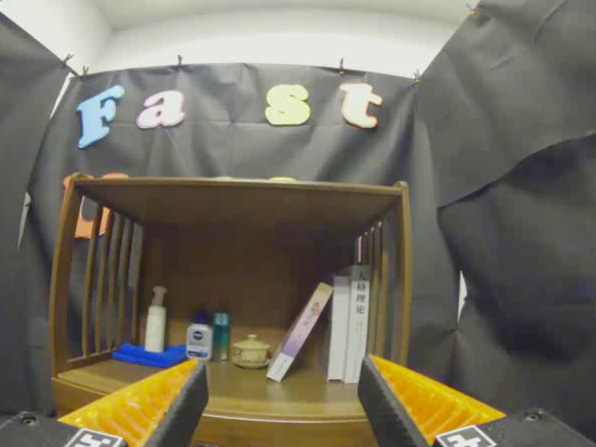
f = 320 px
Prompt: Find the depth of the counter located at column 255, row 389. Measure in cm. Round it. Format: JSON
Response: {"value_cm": 49}

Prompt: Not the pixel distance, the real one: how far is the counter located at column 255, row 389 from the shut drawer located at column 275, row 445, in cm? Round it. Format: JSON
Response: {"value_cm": 16}

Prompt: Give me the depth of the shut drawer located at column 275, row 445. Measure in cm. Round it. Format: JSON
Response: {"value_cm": 34}

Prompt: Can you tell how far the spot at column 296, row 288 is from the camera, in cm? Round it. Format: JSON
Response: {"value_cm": 76}

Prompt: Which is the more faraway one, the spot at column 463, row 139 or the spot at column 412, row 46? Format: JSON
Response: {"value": "spot at column 412, row 46"}

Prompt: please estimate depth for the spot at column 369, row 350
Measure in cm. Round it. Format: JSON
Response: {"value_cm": 53}

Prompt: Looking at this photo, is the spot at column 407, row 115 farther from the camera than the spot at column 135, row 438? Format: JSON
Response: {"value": true}

